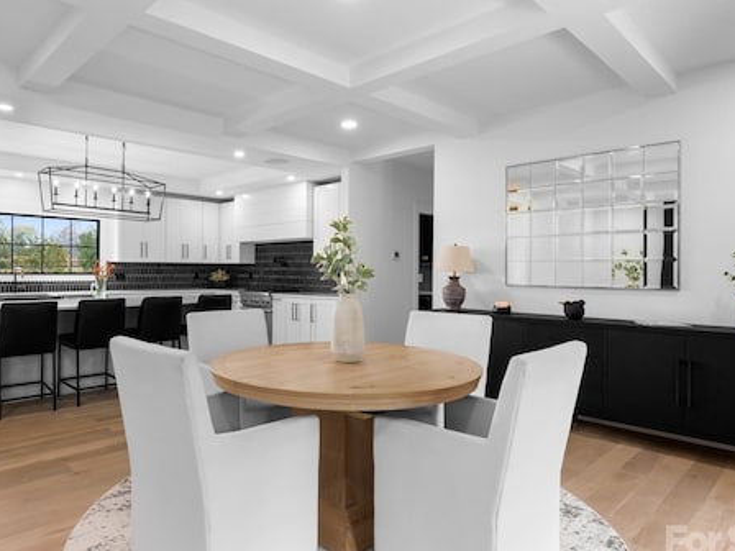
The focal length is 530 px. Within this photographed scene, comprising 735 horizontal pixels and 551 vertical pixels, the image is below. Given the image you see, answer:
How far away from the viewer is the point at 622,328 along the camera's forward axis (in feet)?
12.2

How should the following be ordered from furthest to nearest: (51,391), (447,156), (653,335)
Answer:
(447,156) → (51,391) → (653,335)

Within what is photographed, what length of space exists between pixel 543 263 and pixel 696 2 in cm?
209

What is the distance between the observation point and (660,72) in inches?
137

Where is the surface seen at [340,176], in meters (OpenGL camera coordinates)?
(-0.34, 1.18, -6.21)

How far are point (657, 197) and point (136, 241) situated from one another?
6.09 meters

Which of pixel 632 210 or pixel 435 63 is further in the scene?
pixel 632 210

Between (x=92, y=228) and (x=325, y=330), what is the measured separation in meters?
3.65

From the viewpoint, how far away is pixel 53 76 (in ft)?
10.2

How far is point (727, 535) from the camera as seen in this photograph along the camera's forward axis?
2479mm

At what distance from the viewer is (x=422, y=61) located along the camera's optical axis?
10.3 feet

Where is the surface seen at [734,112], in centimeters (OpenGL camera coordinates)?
(234, 105, -367)

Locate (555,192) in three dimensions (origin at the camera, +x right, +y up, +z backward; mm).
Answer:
(1500, 673, -4452)

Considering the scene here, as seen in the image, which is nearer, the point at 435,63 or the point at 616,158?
the point at 435,63

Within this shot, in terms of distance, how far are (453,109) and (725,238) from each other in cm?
212

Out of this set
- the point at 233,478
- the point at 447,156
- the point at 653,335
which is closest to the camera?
the point at 233,478

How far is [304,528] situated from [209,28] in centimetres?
244

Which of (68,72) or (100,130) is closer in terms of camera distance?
(68,72)

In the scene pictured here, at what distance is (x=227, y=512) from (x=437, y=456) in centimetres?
70

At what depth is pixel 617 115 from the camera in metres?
4.12

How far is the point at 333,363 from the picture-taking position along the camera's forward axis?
7.49 ft

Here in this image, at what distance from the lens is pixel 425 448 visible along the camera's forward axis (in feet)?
5.86

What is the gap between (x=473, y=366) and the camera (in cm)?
230
